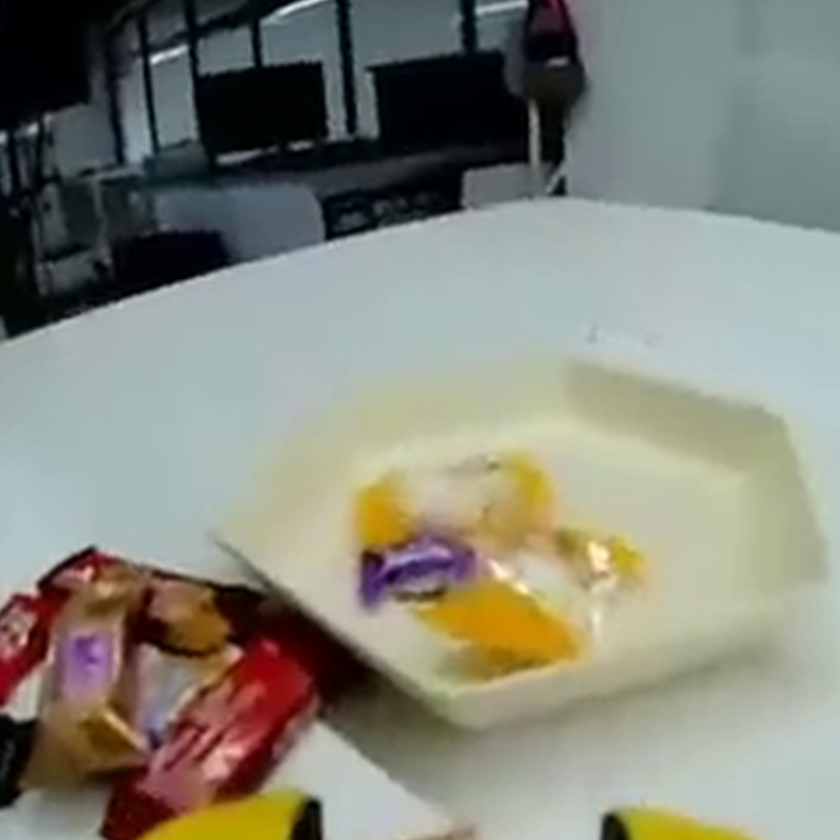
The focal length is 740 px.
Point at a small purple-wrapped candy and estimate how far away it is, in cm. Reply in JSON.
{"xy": [421, 568], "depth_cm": 23.3}
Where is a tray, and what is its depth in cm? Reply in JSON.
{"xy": [670, 467], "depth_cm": 30.0}
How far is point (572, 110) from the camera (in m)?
2.411
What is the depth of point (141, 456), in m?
0.363
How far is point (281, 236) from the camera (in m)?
2.229
